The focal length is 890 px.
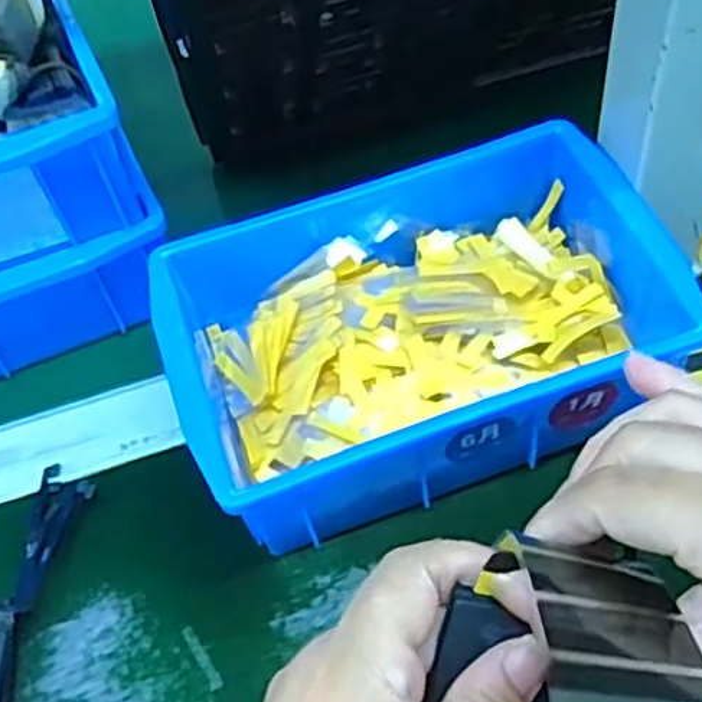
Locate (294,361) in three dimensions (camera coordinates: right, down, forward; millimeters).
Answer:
(-23, 5, 380)

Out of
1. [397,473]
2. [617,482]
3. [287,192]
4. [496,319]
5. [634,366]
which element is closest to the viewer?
[617,482]

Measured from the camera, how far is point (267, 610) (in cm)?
34.8

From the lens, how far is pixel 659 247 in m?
0.348

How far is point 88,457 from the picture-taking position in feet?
1.325

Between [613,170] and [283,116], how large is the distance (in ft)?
0.672

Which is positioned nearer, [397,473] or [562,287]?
[397,473]

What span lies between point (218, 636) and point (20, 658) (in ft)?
0.250

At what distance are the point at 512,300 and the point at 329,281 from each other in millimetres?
83

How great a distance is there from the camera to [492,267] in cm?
39.7

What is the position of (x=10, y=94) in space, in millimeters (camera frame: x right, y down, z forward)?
(-138, -104, 380)

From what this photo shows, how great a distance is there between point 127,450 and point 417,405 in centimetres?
13.4

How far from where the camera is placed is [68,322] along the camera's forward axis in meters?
0.426

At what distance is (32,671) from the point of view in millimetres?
346

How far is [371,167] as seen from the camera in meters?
0.543

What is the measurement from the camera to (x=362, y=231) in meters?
0.421

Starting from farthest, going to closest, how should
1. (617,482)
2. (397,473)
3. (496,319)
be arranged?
(496,319) > (397,473) > (617,482)

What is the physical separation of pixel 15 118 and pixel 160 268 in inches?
3.41

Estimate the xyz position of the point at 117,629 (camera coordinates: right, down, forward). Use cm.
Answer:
(-9.1, 10.9, 35.2)

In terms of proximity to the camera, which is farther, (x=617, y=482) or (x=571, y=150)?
(x=571, y=150)

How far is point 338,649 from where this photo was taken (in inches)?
8.26

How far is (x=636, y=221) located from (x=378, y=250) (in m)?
0.123

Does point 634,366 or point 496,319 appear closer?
point 634,366
